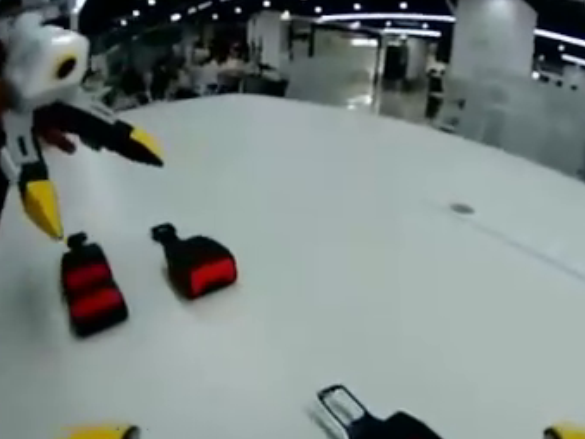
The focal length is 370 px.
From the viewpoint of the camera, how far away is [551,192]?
26.44 inches

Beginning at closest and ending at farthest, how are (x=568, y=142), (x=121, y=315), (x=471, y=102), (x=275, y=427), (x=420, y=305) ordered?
1. (x=275, y=427)
2. (x=121, y=315)
3. (x=420, y=305)
4. (x=568, y=142)
5. (x=471, y=102)

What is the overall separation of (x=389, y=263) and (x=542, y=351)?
180mm

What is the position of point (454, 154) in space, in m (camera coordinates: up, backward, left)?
(0.172, -0.839, -0.399)

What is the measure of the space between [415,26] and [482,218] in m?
6.226

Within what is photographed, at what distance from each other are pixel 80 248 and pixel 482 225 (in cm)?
50.9

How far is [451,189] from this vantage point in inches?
23.64

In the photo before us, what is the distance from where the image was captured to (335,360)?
24.5cm

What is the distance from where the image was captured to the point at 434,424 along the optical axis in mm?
190

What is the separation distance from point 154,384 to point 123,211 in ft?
1.060

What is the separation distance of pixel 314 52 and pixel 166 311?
631.8 centimetres

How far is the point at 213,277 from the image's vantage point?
0.996 feet

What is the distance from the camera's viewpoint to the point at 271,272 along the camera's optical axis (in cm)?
34.8

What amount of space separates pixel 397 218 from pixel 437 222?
5.7 cm

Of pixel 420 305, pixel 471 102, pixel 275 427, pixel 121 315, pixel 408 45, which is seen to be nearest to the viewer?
pixel 275 427

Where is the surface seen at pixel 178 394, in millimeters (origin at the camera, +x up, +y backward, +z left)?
(-112, -211, 77)

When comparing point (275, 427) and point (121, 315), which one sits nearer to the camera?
point (275, 427)

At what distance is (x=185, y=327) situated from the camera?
0.272m

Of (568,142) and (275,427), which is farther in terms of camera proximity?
(568,142)

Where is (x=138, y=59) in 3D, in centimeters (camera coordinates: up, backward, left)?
(264.7, -514.4, 249.5)

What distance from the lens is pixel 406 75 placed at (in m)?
5.482

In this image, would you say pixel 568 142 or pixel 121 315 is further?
pixel 568 142

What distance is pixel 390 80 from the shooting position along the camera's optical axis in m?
5.649
